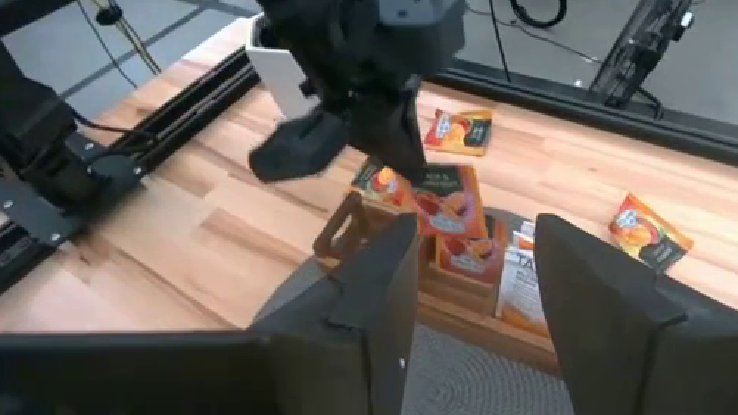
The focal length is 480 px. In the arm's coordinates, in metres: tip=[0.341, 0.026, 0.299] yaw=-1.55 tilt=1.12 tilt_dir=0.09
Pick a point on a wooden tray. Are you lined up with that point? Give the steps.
Wooden tray: pixel (455, 298)
Spot straight below the gripper: below the picture
Offset right in the picture: about -0.031 m
Offset up in the picture: about 0.123 m
Picture right, in the arm's axes = (cos(yaw), sin(yaw)) = (cos(-1.55), sin(-1.55)) = (0.021, -1.000)
Picture up, in the arm's axes = (-sin(yaw), cos(yaw)) = (1.000, 0.021)
Move = offset right * picture right + offset up * picture up = -0.031 * (0.021, -1.000) + 0.123 * (1.000, 0.021) = (0.122, 0.034) m
Goal = tip + move = (0.341, 0.026) + (0.122, 0.034) = (0.463, 0.060) m
Length of the move = sqrt(0.122^2 + 0.034^2) = 0.127 m
Lined up (within 0.02 m)? 0.127 >= 0.02, so no
